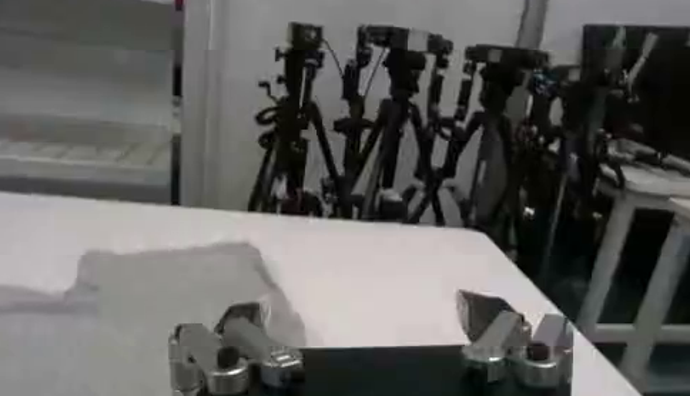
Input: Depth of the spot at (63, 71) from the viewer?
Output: approximately 123.9 centimetres
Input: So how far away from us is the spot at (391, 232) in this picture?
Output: approximately 65.7 centimetres
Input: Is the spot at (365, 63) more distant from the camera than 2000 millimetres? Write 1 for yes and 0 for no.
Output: 0
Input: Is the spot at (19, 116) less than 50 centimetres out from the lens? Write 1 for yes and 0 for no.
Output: 0
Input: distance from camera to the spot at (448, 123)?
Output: approximately 136.1 centimetres
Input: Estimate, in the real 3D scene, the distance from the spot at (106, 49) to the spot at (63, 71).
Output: approximately 12.5 centimetres
